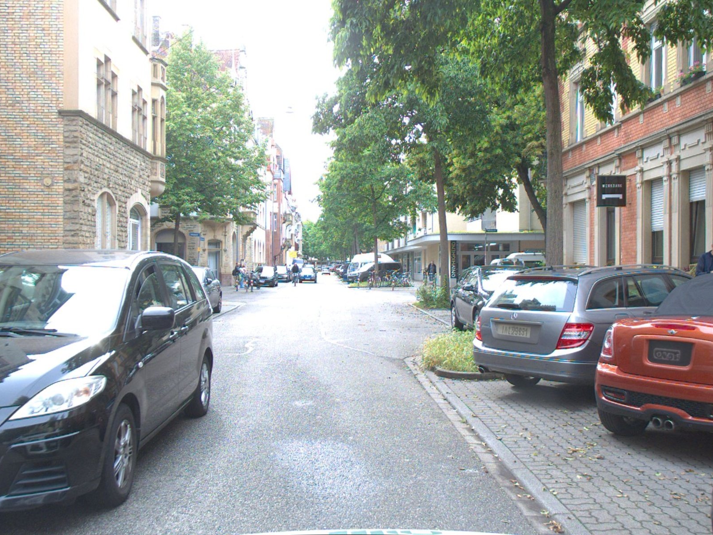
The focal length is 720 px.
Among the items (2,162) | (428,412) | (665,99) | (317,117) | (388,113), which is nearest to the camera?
(428,412)

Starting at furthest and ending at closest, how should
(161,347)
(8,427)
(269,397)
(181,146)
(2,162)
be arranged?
(181,146) > (2,162) > (269,397) > (161,347) > (8,427)

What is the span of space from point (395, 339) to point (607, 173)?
395 inches

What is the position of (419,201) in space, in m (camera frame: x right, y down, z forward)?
(4.39, -4.41, 50.62)

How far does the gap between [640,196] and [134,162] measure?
16685 mm

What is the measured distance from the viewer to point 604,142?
839 inches

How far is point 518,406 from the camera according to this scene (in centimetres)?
773

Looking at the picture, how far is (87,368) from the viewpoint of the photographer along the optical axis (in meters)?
4.39

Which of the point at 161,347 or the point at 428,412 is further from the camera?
the point at 428,412

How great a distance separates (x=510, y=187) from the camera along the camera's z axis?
41873mm

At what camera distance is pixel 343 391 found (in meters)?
8.65

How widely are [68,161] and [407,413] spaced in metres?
15.5

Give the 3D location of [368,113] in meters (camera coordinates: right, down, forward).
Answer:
(0.44, -5.60, 27.42)

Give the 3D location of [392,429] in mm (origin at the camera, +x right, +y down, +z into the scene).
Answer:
(338, 1455, 6807)

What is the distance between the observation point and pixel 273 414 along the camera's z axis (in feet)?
24.2

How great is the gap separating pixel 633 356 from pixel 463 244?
1910 inches

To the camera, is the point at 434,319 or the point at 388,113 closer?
the point at 434,319

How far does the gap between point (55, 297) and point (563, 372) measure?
5032mm

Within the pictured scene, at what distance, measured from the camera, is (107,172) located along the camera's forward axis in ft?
72.6

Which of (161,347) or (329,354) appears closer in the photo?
(161,347)

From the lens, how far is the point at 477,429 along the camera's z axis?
273 inches

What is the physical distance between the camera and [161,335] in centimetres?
549

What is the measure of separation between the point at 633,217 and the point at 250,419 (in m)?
14.7
